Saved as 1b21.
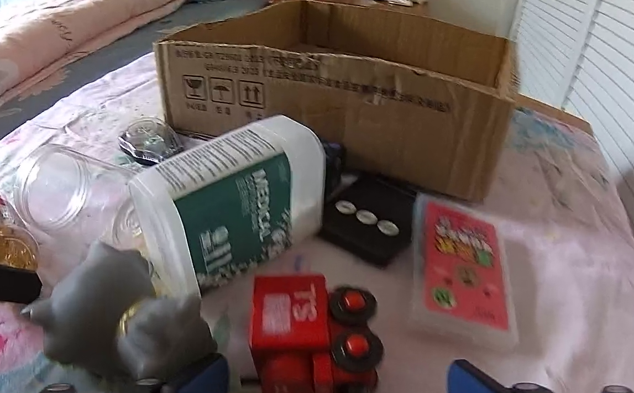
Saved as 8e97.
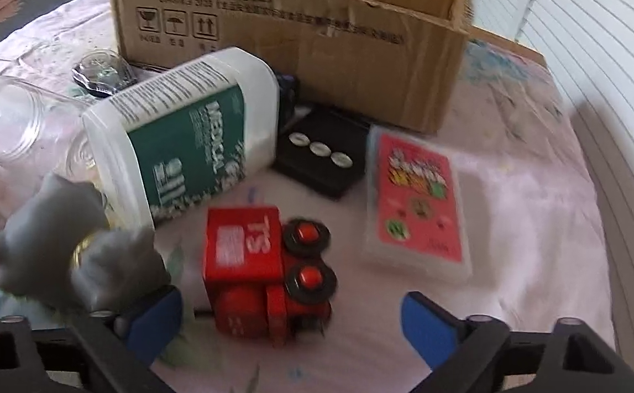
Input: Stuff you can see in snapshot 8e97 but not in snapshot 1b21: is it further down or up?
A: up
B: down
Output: B
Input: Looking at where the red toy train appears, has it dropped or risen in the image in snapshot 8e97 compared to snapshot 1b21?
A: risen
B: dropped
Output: A
